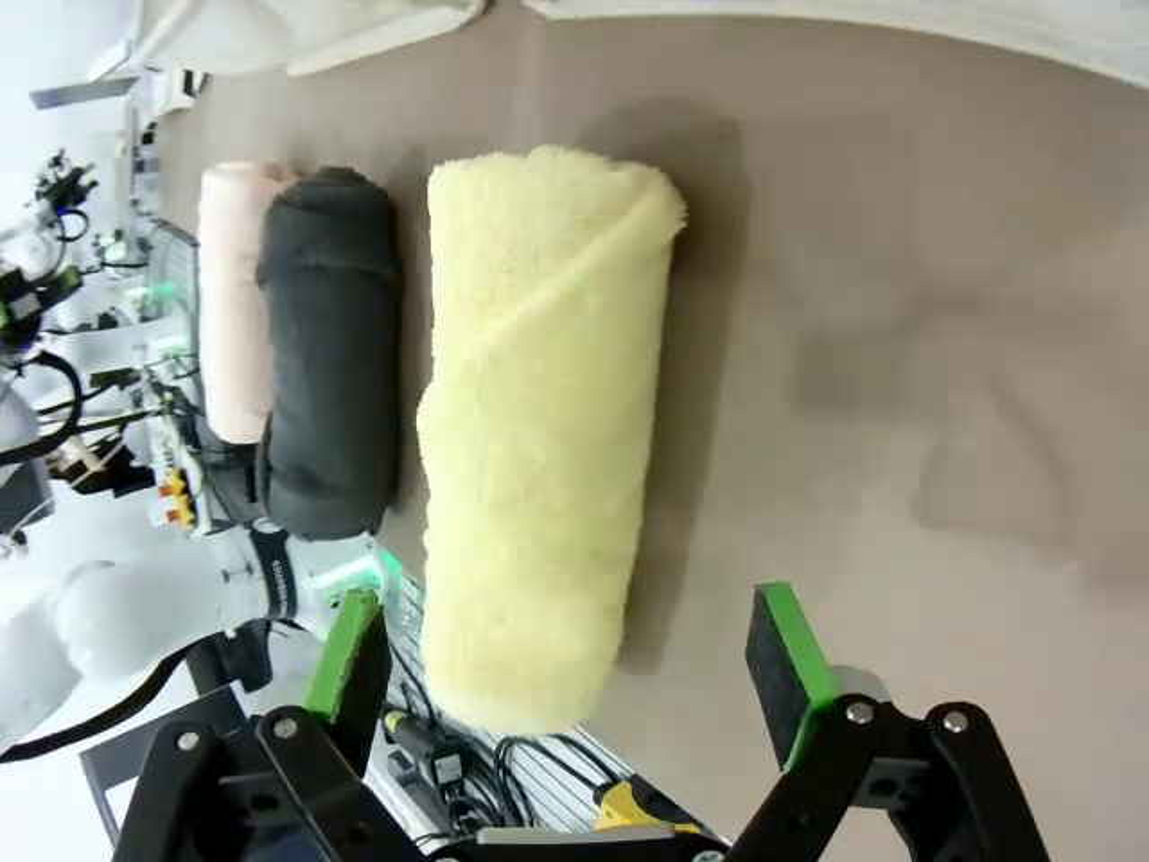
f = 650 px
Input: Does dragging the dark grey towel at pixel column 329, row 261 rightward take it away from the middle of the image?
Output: No
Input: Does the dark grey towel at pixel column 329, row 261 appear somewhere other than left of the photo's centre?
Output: No
